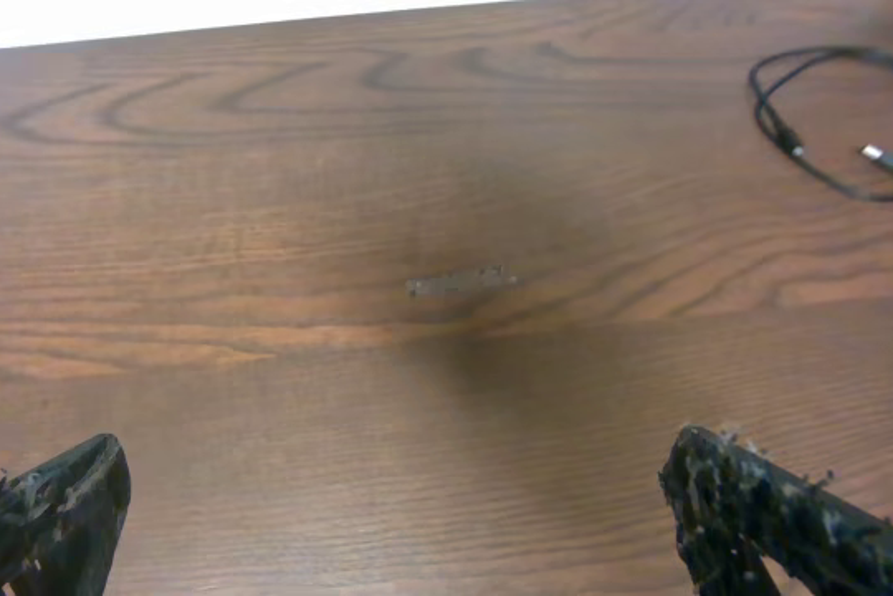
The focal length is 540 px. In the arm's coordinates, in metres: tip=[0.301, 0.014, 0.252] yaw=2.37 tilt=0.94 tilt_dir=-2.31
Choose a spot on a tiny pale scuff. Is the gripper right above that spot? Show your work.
Tiny pale scuff: pixel (460, 283)
Spot straight below the gripper: (405, 563)
Offset right in the image ≈ 0.043 m
Offset up in the image ≈ 0.187 m
Image right, in the arm's axes = (cos(yaw), sin(yaw)) = (cos(2.37), sin(2.37)) = (-0.717, 0.697)
Image up, in the arm's axes = (-sin(yaw), cos(yaw)) = (-0.697, -0.717)
Move = offset right · image right + offset up · image up = 0.043 · (-0.717, 0.697) + 0.187 · (-0.697, -0.717) = (-0.161, -0.104) m
Goal = tip + move = (0.301, 0.014) + (-0.161, -0.104) = (0.140, -0.090) m
Length of the move = √((-0.161)² + (-0.104)²) = 0.192 m
Lined up (within 0.02 m)? 0.192 ≥ 0.02, so no
